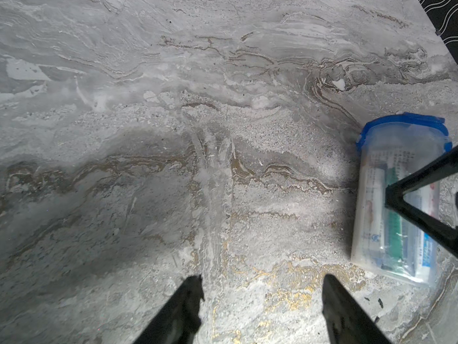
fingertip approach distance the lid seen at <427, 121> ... 15.5 cm
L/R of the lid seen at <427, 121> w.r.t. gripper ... right
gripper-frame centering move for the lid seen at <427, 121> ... right 16.8 cm, up 2.5 cm
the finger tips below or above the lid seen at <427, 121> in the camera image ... below
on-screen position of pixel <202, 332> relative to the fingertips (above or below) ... below
